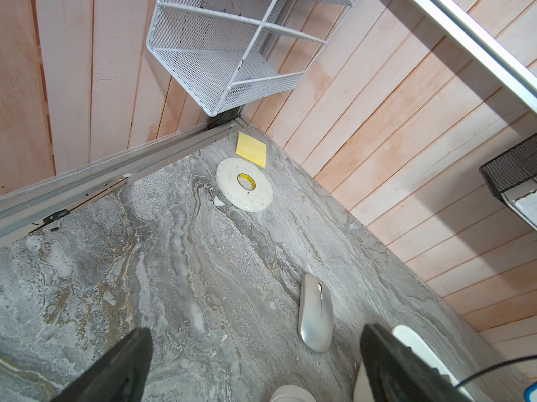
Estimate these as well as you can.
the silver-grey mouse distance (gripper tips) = 0.263 m
